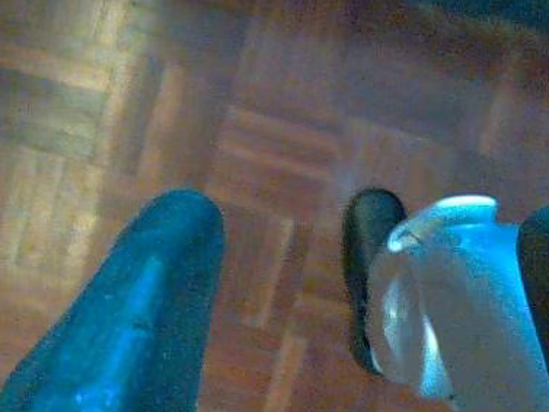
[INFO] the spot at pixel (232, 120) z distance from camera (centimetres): 66
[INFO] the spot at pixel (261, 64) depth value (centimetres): 66
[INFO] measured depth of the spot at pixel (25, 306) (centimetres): 69
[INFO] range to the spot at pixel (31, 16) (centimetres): 67
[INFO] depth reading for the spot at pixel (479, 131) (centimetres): 65
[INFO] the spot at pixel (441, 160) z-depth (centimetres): 65
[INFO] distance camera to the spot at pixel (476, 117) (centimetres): 64
